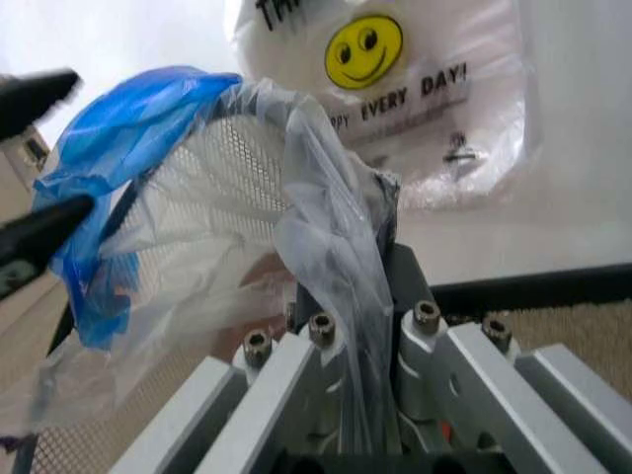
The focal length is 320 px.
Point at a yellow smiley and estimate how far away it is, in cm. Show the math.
Position in the image: (362, 49)
Edges: (331, 78), (395, 23)
Size in the image = sqrt((395 - 331)**2 + (78 - 23)**2) = 84 px
True size ~ 9.5 cm
Distance = focal length * true size / size in the image = 320 * 9.5 / 84 = 36.2 cm
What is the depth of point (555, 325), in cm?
47.8
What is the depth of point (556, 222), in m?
0.444
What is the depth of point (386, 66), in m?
0.382
